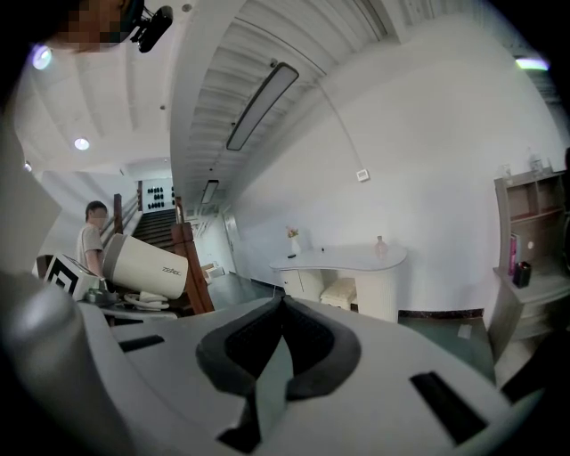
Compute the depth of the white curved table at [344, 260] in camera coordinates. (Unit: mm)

830 millimeters

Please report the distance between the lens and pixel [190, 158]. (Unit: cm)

181.0 centimeters

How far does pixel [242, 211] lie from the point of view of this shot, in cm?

285.1 centimeters

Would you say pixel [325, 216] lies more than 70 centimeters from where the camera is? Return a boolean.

True

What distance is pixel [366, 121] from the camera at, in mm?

861 millimeters

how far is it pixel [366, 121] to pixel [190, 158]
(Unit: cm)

247.0 centimeters

